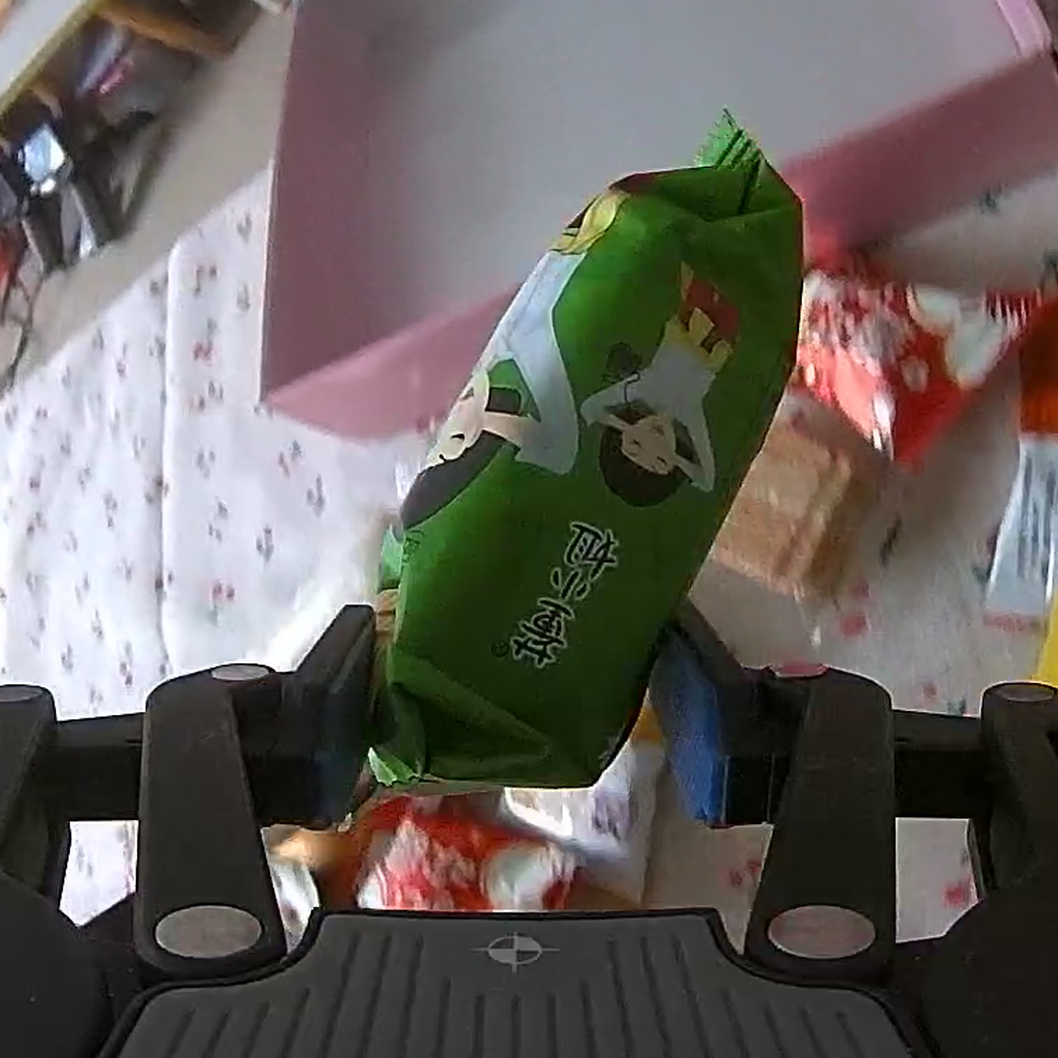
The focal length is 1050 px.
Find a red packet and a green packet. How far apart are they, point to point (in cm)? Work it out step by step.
Red packet: at (894, 349), depth ~ 23.0 cm
Green packet: at (601, 475), depth ~ 11.4 cm
Difference across the image ~ 7.9 cm
Depth difference = 23.0 - 11.4 = 11.6 cm
Straight-line distance = sqrt(difference across the image**2 + depth difference**2) = sqrt(7.9**2 + 11.6**2) = 14.0 cm
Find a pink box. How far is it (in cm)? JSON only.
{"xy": [657, 27], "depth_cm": 35.0}
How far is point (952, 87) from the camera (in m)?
0.219
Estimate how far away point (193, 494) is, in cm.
42.0
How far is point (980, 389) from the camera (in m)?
0.237
